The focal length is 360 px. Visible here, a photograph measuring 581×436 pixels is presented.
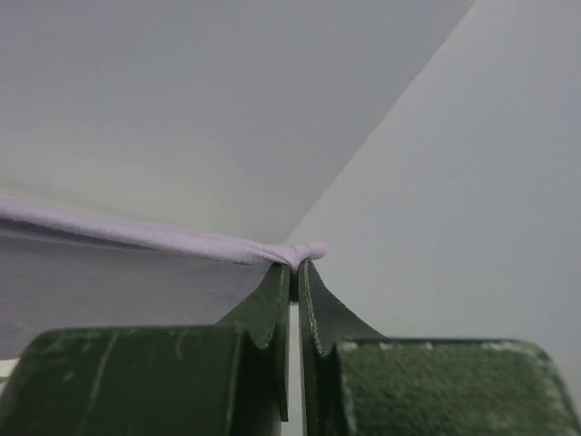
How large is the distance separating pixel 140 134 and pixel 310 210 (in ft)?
1.090

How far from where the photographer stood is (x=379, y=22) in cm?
45.7

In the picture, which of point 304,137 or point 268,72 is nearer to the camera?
point 268,72

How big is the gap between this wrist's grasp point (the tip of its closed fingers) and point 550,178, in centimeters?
29.4

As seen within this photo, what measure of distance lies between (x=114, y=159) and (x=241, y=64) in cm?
27.9

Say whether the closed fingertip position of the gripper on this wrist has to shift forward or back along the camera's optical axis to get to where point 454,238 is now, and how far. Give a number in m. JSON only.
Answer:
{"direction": "forward", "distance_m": 0.233}

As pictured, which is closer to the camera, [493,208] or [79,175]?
[493,208]

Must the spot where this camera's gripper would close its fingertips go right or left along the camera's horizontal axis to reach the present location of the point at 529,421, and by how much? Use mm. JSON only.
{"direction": "right", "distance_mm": 20}

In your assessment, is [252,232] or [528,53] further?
[252,232]

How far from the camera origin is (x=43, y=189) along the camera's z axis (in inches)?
25.37

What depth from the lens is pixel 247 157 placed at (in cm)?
60.9

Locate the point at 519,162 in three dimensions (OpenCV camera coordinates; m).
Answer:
(0.220, -0.061, 0.351)

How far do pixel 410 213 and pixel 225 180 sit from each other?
1.121 ft

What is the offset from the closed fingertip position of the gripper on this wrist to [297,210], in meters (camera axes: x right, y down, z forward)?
(0.000, -0.044, 0.562)

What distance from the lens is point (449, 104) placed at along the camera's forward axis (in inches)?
17.95

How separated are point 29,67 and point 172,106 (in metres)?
0.188

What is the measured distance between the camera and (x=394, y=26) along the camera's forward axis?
46.3 cm

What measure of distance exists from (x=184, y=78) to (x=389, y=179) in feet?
1.058

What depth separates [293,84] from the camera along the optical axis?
516mm

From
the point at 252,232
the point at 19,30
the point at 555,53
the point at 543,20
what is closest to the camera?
the point at 555,53

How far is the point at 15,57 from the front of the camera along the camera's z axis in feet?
1.537

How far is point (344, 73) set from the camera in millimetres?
509

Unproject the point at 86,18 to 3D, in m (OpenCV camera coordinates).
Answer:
(-0.261, -0.253, 0.436)

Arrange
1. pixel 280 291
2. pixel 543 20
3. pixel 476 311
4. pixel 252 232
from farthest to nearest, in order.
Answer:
pixel 252 232 → pixel 543 20 → pixel 476 311 → pixel 280 291

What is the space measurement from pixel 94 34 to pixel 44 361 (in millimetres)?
542

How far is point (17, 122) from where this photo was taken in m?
0.540

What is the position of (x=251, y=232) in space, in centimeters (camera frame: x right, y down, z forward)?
(-9.7, 1.8, 75.6)
